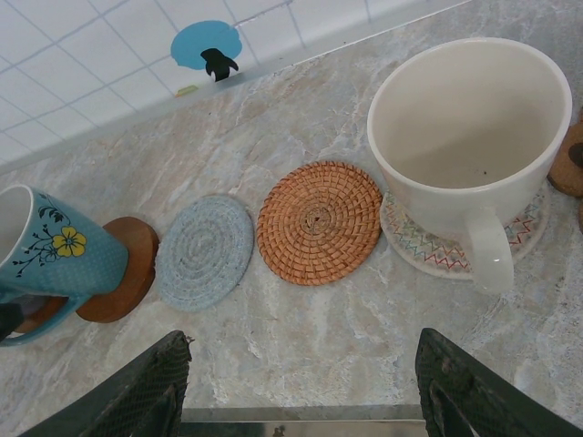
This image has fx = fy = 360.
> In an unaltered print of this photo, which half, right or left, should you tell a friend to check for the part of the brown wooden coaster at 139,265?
left
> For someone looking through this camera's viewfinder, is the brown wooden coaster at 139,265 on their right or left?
left
